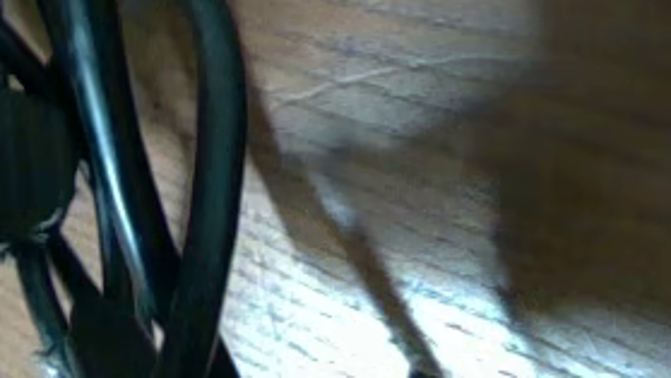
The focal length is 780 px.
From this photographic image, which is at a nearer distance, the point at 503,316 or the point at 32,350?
the point at 503,316

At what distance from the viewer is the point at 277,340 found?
13.4 cm

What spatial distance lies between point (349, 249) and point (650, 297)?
0.137 feet

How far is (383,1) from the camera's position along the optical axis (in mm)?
113

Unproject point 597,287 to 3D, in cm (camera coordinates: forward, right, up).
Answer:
(10.8, 3.4, -1.3)

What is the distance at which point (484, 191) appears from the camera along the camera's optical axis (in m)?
0.112

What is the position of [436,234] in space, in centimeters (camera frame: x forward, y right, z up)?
(11.7, 1.4, -0.7)

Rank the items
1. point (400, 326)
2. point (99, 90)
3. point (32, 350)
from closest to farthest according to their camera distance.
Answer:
point (99, 90)
point (400, 326)
point (32, 350)

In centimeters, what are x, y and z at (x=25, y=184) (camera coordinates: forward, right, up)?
(10.1, -4.2, 0.1)

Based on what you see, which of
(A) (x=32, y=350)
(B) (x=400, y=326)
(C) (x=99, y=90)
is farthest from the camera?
(A) (x=32, y=350)

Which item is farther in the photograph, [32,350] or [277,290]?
[32,350]

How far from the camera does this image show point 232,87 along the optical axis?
107 mm

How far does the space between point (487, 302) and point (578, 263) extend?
1.4cm

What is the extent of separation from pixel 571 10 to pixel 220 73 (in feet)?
0.151

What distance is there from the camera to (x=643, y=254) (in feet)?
0.344

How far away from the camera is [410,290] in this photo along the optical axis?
4.75 inches

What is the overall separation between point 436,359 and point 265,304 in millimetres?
30

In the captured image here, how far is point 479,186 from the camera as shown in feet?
0.369

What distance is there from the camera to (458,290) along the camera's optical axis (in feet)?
0.384

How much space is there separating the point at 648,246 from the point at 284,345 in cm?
5.9

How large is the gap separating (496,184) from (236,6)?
1.92 inches

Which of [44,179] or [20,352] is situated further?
[20,352]

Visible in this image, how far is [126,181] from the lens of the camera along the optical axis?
102mm
